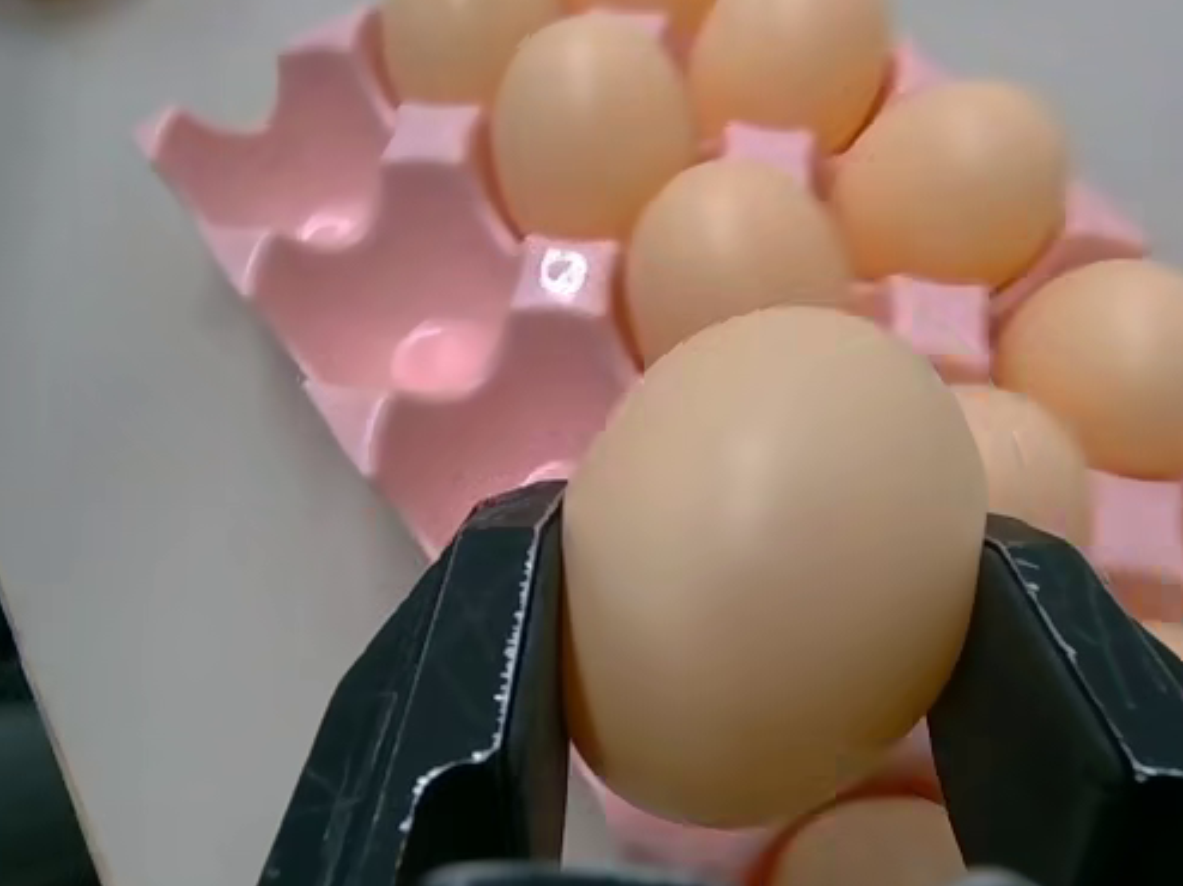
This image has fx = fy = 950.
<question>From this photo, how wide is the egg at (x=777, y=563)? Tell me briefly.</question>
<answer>3.4 cm, roughly.</answer>
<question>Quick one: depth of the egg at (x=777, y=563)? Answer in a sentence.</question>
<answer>I'd estimate 7.2 cm.</answer>
